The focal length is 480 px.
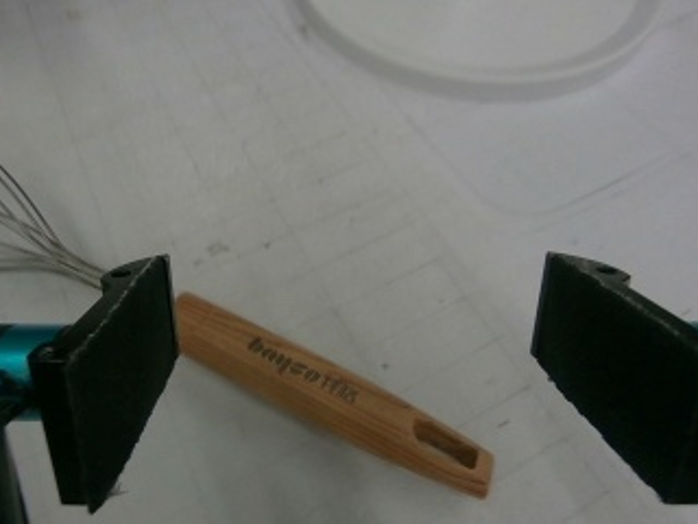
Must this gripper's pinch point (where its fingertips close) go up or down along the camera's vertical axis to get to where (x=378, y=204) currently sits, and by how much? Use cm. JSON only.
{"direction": "up", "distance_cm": 3.2}

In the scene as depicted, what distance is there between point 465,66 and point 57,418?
0.760 ft

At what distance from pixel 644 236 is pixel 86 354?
8.46 inches

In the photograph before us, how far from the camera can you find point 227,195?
8.13 inches

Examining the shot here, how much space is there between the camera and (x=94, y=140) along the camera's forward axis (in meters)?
0.218

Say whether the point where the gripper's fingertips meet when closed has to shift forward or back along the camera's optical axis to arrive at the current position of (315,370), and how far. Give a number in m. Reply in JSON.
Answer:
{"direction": "forward", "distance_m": 0.040}

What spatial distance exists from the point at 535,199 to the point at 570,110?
0.200 ft

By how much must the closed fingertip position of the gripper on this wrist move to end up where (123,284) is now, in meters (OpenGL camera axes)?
(-0.038, 0.002, 0.033)

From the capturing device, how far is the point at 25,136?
8.56 inches

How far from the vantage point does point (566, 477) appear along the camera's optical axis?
0.159 meters

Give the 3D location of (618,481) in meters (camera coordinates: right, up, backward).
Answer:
(0.086, -0.070, -0.160)

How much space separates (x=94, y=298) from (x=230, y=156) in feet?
0.285

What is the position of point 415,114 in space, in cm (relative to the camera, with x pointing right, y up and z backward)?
(3.2, 7.2, -23.5)

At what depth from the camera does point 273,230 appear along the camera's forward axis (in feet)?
0.653

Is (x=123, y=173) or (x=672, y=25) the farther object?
(x=672, y=25)

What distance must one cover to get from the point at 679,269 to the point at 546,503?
0.110 metres

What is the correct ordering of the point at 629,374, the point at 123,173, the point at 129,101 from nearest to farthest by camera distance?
the point at 629,374 < the point at 123,173 < the point at 129,101

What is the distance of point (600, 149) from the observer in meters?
0.230

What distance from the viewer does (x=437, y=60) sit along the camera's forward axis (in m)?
0.238

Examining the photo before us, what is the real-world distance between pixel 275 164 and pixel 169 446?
0.126 meters

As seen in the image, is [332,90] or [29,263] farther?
[332,90]

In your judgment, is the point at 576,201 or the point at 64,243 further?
the point at 576,201

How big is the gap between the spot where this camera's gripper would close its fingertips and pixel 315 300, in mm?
73

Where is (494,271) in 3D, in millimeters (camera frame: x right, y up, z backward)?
(57, -4, -195)

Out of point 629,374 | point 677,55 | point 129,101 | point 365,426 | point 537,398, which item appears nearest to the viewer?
point 629,374

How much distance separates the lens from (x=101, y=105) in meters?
0.229

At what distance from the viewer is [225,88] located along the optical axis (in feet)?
0.783
